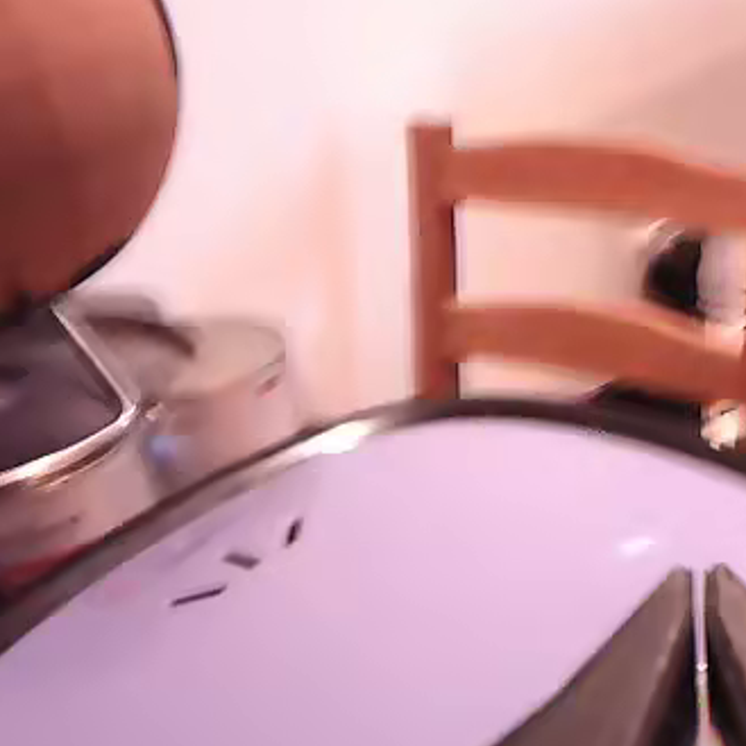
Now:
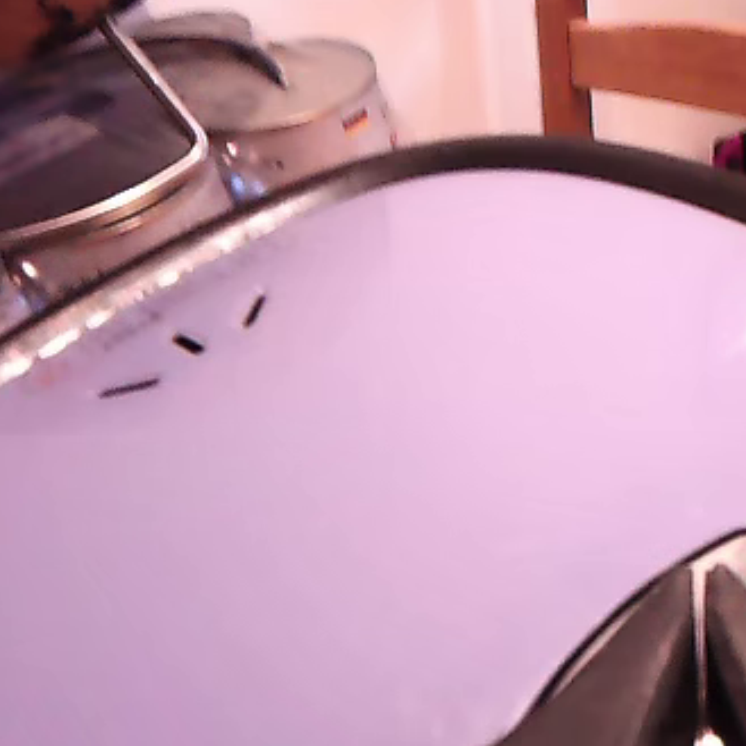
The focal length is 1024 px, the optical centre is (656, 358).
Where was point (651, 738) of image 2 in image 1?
on the gripper
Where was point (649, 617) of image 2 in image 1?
on the gripper
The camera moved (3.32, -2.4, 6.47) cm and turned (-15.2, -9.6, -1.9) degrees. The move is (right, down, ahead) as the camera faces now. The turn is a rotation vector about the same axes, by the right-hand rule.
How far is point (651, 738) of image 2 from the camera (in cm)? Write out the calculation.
Match in image 1: it moves with the camera, so can't triangulate
Estimated depth ≈ 9.2 cm
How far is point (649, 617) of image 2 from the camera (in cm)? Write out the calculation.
Match in image 1: it moves with the camera, so can't triangulate
Estimated depth ≈ 11.4 cm
